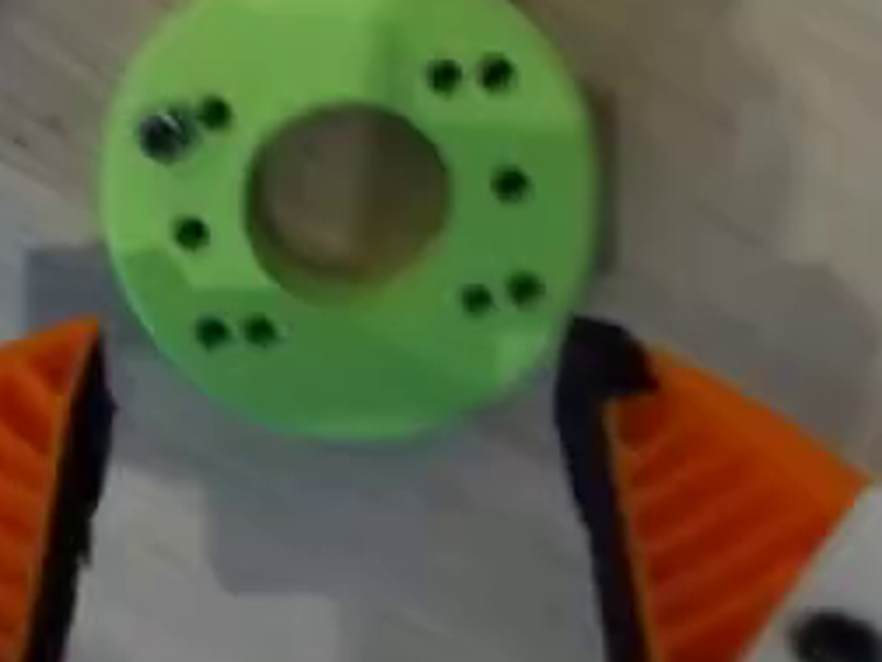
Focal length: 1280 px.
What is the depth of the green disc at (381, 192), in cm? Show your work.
True size ≈ 8.6 cm
Endpoints: (103, 192), (596, 192)
Apparent size = 596 - 103 = 493 px
Depth = focal length * true size / apparent size = 1280 * 8.6 / 493 = 22.3 cm
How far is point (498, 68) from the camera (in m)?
0.218
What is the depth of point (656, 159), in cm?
23.7
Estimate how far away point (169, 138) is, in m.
0.220
